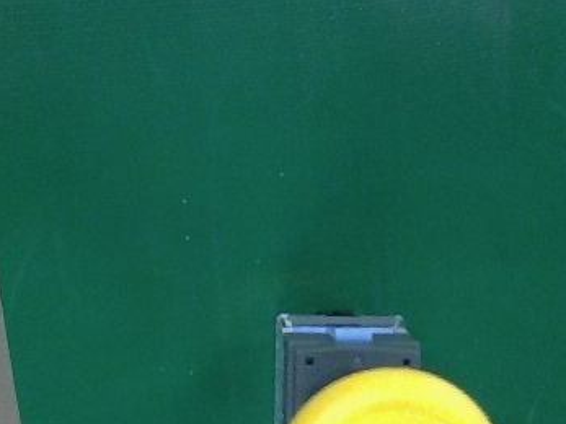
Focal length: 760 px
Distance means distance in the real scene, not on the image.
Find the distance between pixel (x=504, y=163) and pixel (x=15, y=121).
5 inches

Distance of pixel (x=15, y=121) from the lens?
7 inches

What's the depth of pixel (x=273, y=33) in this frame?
7 inches

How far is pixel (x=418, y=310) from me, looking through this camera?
8 inches

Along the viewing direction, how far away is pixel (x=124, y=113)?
7 inches

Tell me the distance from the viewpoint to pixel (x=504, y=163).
8 inches

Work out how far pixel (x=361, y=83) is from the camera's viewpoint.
7 inches

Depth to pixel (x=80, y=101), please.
7 inches

